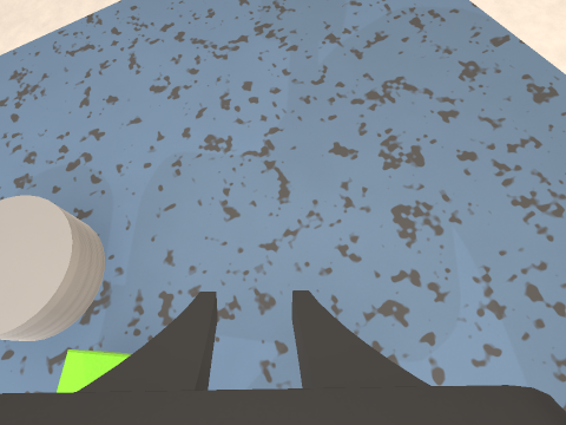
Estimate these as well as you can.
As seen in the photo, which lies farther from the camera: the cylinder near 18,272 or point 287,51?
point 287,51

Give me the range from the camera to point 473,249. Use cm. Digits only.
14.9

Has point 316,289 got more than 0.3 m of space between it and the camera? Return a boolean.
False

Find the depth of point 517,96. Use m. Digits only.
0.178

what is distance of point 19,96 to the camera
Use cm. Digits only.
20.1

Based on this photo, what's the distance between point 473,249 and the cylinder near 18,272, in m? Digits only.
0.185

